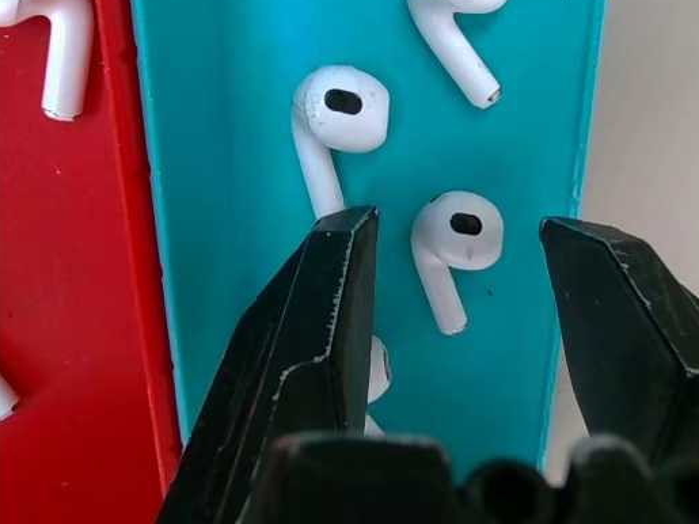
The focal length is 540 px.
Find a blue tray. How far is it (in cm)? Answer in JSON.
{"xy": [240, 35], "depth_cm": 9.8}
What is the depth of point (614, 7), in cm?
10.1
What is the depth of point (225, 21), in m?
0.10
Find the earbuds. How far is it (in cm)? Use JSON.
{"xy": [455, 242], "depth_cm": 10.3}
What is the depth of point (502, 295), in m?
0.12
